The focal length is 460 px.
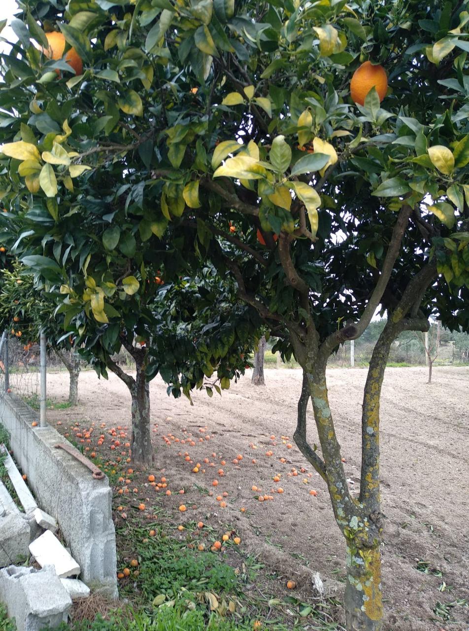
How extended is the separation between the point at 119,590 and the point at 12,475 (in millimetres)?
2340

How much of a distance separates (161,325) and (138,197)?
1662 mm

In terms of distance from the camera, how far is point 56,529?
345 centimetres

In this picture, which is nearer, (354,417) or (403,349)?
(354,417)

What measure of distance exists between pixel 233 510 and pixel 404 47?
159 inches

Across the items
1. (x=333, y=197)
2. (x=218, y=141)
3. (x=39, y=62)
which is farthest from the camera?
(x=333, y=197)

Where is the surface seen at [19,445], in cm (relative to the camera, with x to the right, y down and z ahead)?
(-256, 154, 548)

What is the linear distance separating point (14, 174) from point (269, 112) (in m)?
0.92

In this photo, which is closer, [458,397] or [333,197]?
[333,197]

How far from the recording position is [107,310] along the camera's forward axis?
5.88ft

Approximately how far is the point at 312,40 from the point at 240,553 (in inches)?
143

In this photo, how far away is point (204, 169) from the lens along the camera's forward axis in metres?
1.60

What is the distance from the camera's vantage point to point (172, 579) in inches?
126

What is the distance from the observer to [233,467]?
5859 millimetres

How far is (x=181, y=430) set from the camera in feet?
25.6

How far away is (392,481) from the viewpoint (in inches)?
231

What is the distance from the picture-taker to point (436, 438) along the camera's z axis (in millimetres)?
8227

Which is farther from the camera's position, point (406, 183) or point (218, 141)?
point (218, 141)

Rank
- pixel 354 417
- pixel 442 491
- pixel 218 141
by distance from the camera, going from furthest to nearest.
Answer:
pixel 354 417
pixel 442 491
pixel 218 141

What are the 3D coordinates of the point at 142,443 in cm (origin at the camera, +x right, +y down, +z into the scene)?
(-110, 154, 551)

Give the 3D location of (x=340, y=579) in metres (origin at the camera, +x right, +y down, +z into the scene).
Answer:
(0.79, 1.96, 3.42)

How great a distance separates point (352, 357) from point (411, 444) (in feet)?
39.3

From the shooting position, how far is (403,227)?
6.88 ft
